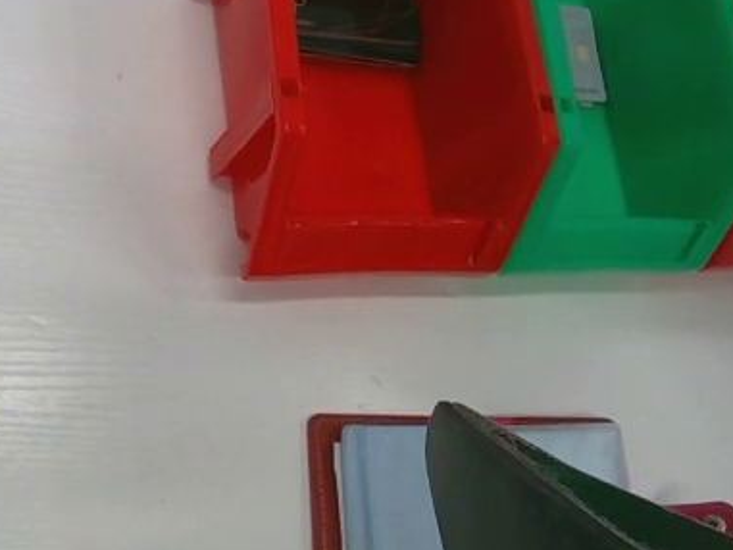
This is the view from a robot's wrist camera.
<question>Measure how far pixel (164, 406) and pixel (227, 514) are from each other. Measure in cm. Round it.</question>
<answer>The distance is about 5 cm.</answer>
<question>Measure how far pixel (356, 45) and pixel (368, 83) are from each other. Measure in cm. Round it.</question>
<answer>The distance is about 2 cm.</answer>
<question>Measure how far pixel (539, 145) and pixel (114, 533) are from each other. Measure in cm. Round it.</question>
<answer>The distance is about 22 cm.</answer>
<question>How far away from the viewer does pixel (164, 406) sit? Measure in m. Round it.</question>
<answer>Its depth is about 0.32 m.</answer>
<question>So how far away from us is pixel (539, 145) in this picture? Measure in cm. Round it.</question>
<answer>About 35 cm.</answer>
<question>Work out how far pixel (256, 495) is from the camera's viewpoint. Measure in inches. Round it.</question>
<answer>It's roughly 13 in from the lens.</answer>
